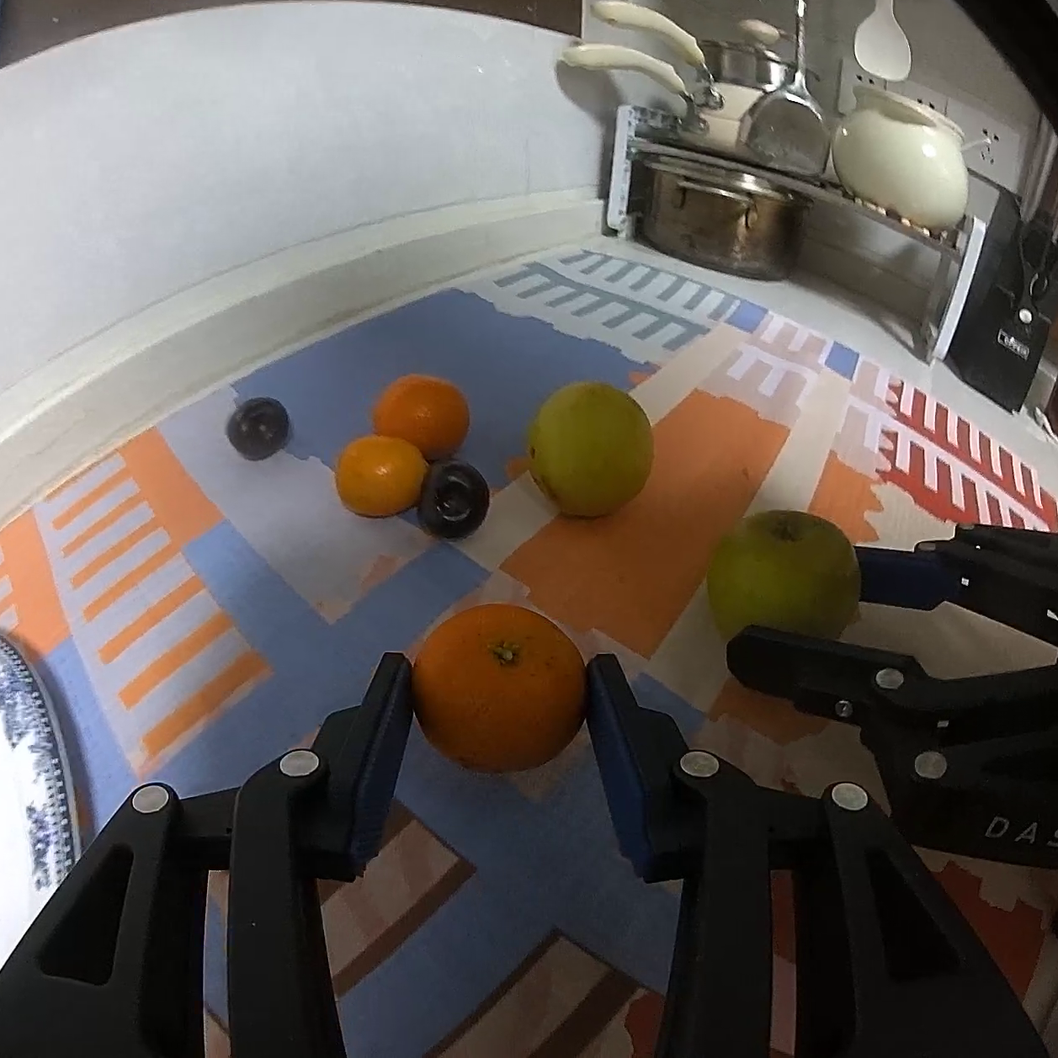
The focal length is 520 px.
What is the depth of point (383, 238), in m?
0.33
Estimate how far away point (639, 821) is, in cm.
7.3
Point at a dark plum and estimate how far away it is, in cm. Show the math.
Pixel: (454, 497)
Edges: (441, 539), (467, 463)
Span in pixels = √((467 − 441)² + (539 − 463)²) = 80 px
Real span ≈ 2.8 cm
Depth = focal length × real span ÷ span in pixels = 520 × 2.8 ÷ 80 = 18.2 cm
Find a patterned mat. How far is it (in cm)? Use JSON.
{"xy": [185, 571], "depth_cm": 17.7}
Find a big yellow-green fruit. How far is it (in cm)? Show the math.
Pixel: (591, 450)
Edges: (586, 380), (595, 517)
Span in pixels = √((595 − 586)² + (517 − 380)²) = 137 px
Real span ≈ 5.0 cm
Depth = focal length × real span ÷ span in pixels = 520 × 5.0 ÷ 137 = 19.0 cm
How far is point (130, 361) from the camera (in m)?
0.23
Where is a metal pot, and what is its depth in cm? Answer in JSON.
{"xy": [724, 217], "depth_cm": 41.4}
